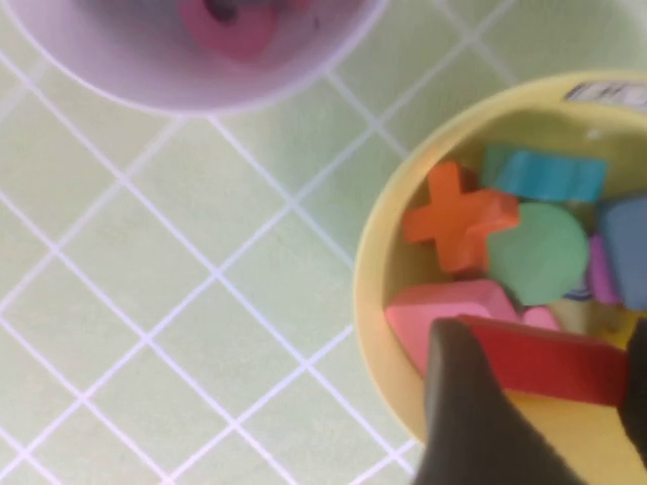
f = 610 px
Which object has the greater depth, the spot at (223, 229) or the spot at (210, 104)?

The spot at (223, 229)

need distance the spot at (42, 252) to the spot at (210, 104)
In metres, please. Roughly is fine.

0.11m

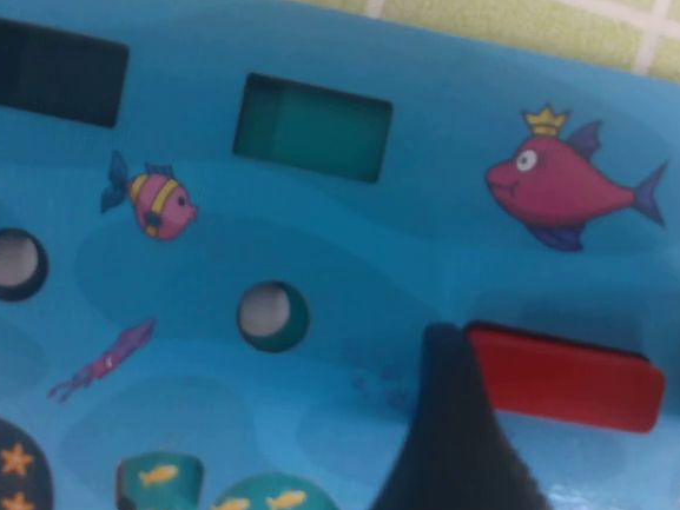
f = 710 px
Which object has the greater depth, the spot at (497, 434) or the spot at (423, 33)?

The spot at (423, 33)

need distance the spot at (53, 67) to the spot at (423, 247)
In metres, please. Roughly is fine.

0.07m

